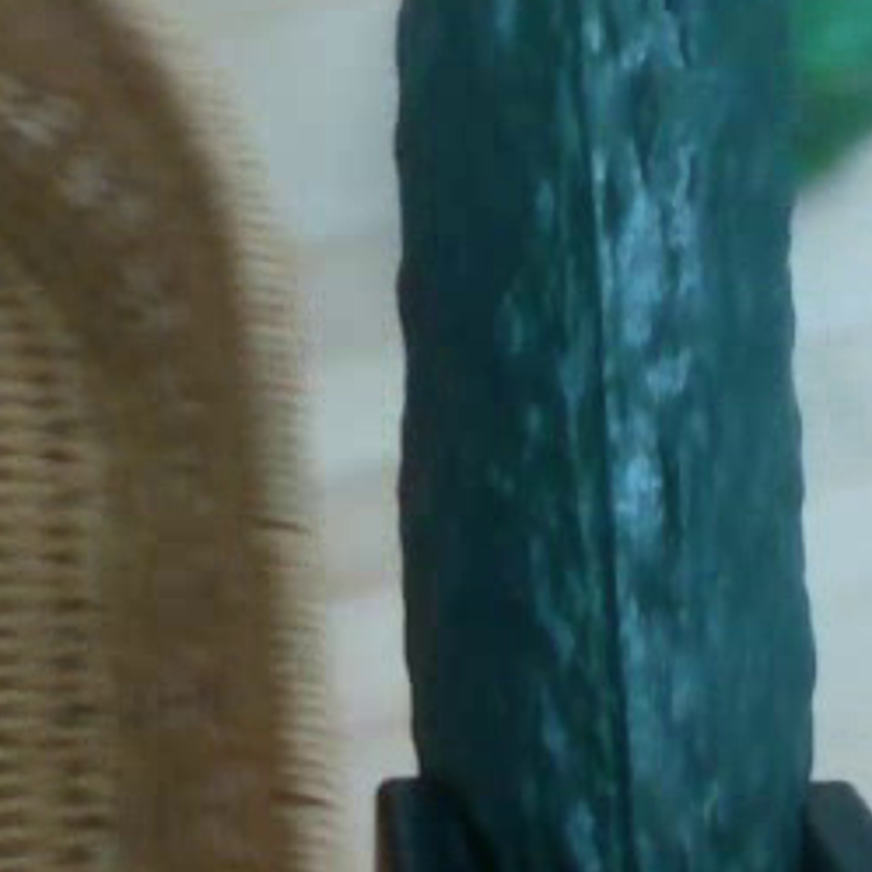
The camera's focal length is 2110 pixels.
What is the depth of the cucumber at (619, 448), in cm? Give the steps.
Real size ≈ 3.1 cm
Opposite edges: (405, 455), (801, 443)
Apparent size = √((801 − 405)² + (455 − 443)²) = 396 px
Distance = focal length × real size / apparent size = 2110 × 3.1 / 396 = 16.5 cm
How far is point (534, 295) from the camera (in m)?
0.16
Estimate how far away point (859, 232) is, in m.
0.41
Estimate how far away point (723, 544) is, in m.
0.16
